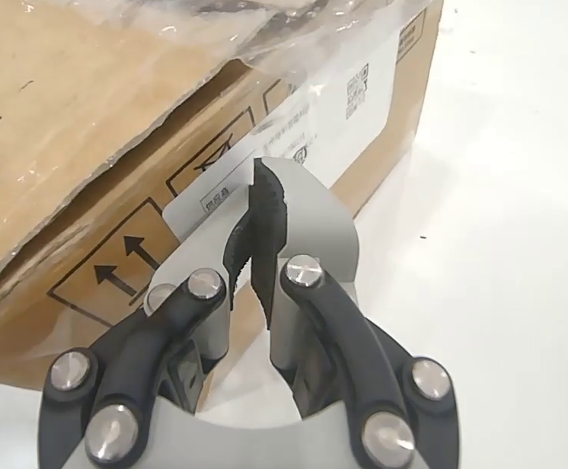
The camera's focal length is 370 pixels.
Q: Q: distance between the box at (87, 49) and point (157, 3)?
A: 0.029 meters
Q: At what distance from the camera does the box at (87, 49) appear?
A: 0.105 meters
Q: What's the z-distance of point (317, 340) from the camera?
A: 0.081 meters
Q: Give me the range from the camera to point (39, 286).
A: 0.081 meters
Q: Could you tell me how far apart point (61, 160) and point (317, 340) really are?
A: 0.074 meters
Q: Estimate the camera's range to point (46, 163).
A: 0.085 meters
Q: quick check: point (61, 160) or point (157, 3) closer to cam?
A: point (61, 160)
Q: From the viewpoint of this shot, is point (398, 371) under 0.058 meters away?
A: no
